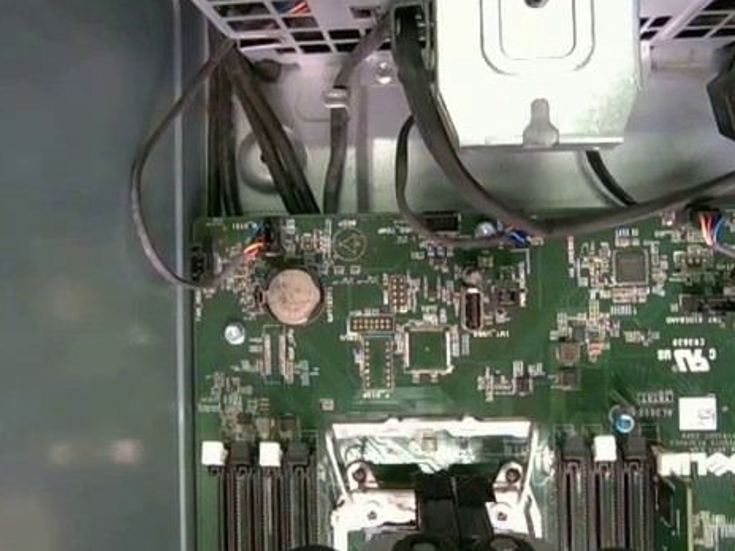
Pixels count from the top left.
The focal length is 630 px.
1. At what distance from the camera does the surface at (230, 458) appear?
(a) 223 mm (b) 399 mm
a
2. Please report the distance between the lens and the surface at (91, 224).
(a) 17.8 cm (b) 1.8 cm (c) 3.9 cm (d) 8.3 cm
a
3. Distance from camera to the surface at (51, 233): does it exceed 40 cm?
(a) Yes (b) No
b
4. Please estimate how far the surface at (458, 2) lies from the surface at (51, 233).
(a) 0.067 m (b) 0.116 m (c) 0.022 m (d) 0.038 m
b
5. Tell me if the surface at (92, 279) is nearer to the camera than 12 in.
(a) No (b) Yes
b
